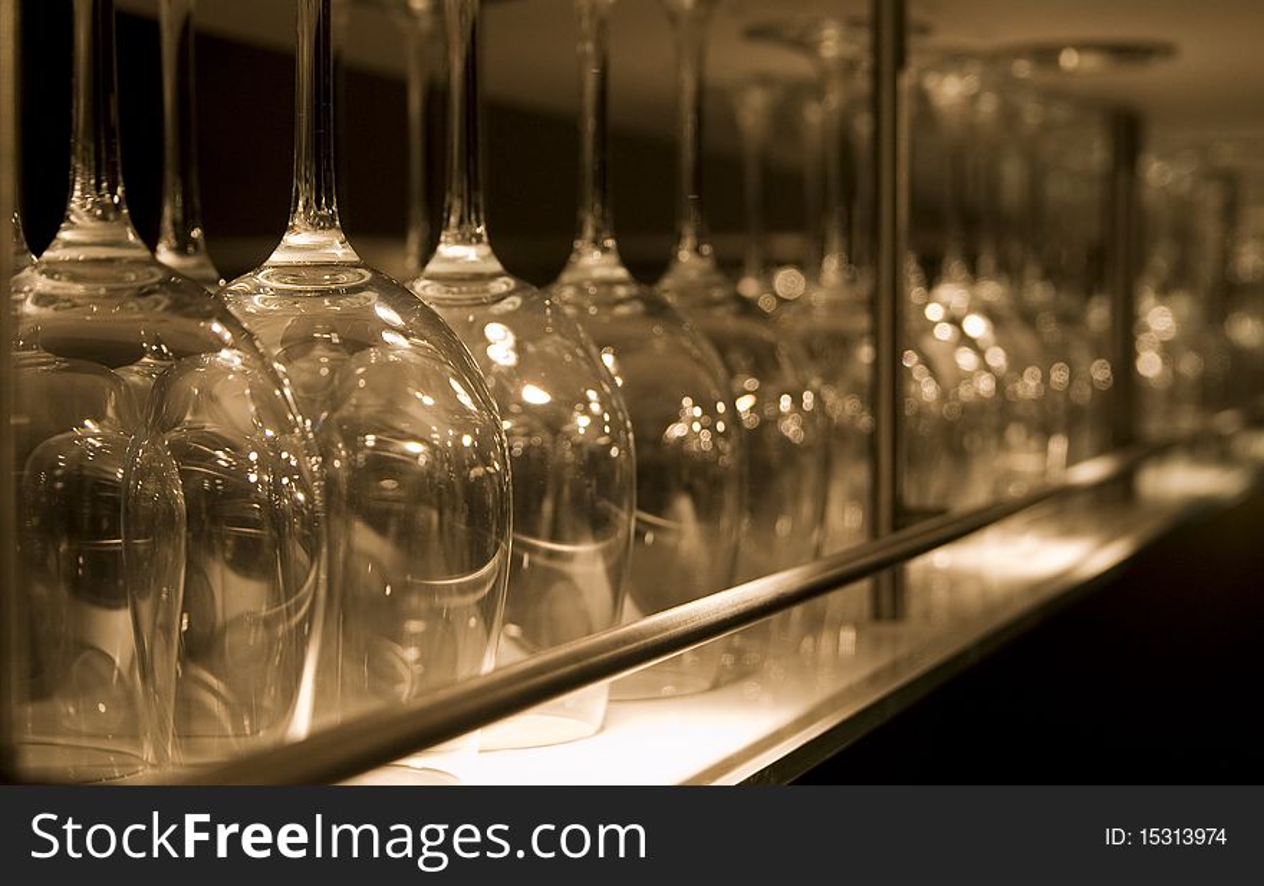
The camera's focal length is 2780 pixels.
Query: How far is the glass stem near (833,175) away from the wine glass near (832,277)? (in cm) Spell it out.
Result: Seven centimetres.
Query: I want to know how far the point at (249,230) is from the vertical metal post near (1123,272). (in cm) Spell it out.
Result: Forty-nine centimetres.
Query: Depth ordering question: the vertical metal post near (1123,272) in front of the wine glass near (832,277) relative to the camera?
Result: No.
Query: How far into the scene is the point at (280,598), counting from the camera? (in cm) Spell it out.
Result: Seventy-five centimetres.
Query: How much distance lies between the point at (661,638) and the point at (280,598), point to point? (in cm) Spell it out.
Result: Eleven centimetres.
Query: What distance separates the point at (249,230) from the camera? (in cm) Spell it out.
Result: One hundred forty-three centimetres.
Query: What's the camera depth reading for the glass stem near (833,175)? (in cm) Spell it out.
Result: One hundred twenty centimetres.
